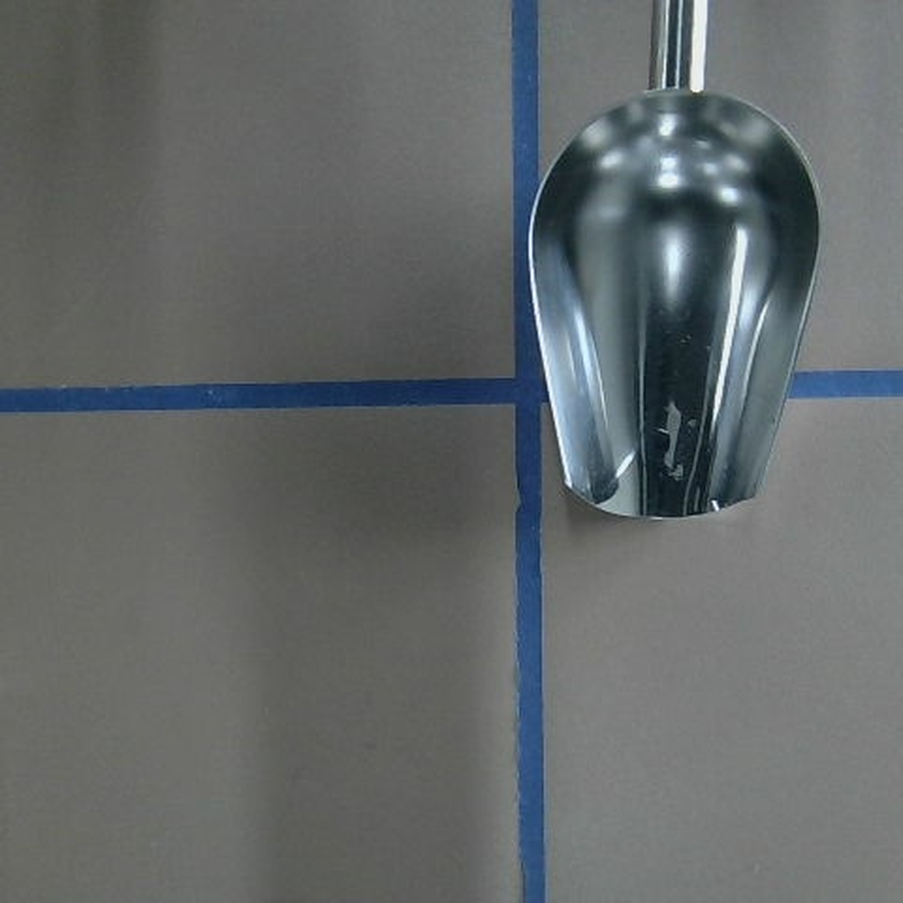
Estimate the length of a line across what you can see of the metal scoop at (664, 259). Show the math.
Physical size ≈ 9.6 cm
Opposite edges: (529, 259), (817, 259)
Size in the image = 817 - 529 = 288 px
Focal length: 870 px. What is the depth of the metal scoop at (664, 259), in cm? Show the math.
Depth = focal length · physical size / size in the image = 870 · 9.6 / 288 = 29.0 cm
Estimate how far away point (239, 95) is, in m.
0.350
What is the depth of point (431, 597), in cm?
34.2
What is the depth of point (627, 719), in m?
0.335
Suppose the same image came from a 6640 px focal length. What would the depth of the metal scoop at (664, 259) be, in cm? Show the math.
Depth = focal length · physical size / size in the image = 6640 · 9.6 / 288 = 221.3 cm
